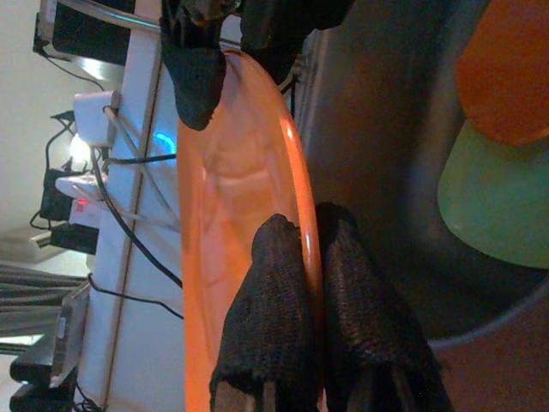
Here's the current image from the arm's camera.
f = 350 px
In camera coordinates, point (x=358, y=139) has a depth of 42.0 centimeters.
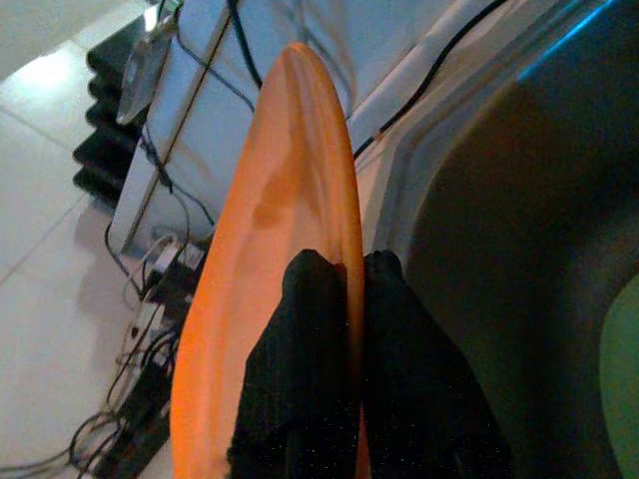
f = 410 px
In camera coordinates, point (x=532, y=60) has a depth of 25.6 centimeters.
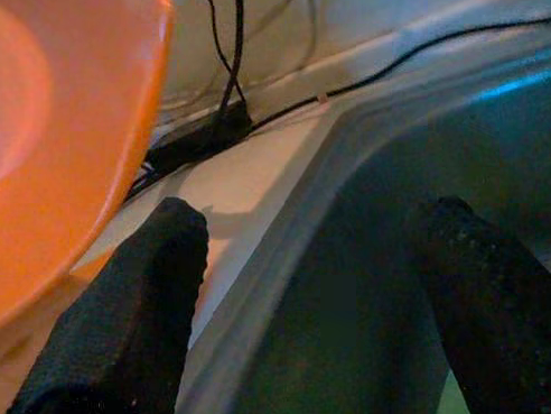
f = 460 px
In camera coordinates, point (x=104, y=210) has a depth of 16.9 centimeters.
